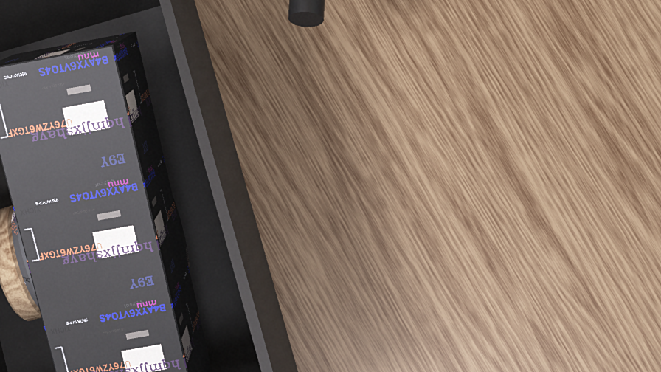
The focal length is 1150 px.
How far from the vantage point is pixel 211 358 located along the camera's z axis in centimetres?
79.6

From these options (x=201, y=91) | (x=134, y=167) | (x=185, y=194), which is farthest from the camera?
(x=185, y=194)

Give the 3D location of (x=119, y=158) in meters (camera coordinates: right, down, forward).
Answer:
(-0.117, -0.015, 0.640)

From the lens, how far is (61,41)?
0.826 metres

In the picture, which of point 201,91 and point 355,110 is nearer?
point 201,91

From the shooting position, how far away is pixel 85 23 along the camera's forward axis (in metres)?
0.819

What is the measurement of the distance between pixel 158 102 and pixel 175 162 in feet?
0.146

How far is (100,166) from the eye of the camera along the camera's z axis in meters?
0.641

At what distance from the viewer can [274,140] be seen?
2.673 ft

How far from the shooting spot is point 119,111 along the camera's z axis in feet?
2.079

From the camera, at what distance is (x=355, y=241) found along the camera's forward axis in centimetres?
80.4

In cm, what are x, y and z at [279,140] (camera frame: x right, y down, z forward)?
(-3.6, -3.2, 81.5)

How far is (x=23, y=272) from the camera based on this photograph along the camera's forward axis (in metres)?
0.728

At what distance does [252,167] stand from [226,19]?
0.356ft

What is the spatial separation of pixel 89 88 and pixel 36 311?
187 millimetres

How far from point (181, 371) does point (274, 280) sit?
14.9cm

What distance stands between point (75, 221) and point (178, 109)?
0.615 ft

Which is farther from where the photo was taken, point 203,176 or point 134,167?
point 203,176

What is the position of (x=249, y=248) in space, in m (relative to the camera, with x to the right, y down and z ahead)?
(-0.049, 0.038, 0.701)

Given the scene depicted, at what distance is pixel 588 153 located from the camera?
2.641 feet

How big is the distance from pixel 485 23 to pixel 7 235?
0.358 m

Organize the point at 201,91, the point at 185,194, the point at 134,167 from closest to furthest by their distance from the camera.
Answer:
the point at 134,167 → the point at 201,91 → the point at 185,194
